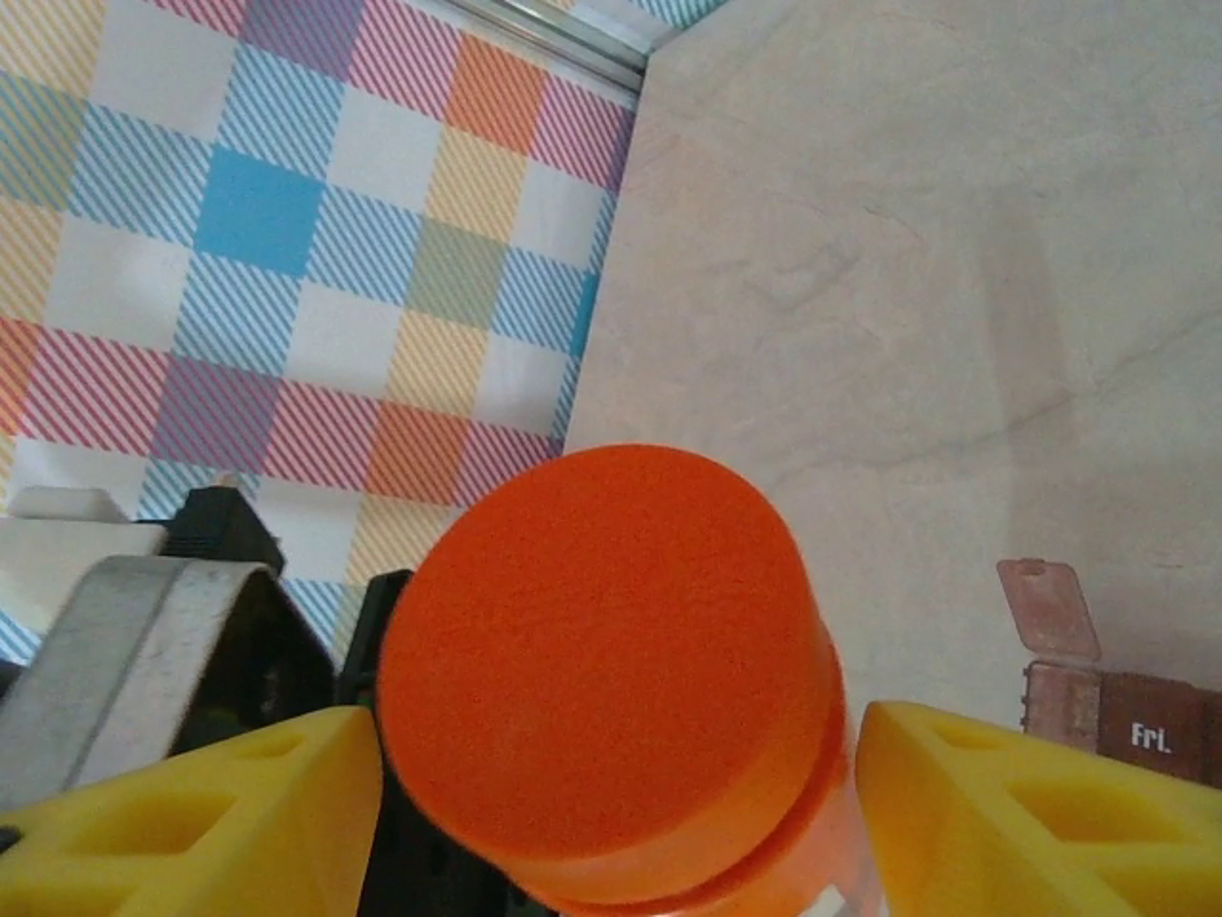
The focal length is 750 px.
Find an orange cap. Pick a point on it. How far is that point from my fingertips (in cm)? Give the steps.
Where the fingertips would meet: pixel (614, 744), depth ~ 9.3 cm
Orange cap: pixel (608, 688), depth ~ 7.7 cm
Forward = object depth - fingertip depth = 7.7 - 9.3 = -1.6 cm
Right of the fingertips ~ -0.1 cm
Down from the fingertips ~ -1.2 cm
Distance = sqrt(forward**2 + right**2 + down**2) = sqrt((-1.6)**2 + (-0.1)**2 + (-1.2)**2) = 2.0 cm
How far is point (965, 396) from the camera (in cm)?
34.7
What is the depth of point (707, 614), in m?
0.079
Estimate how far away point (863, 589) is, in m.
0.377
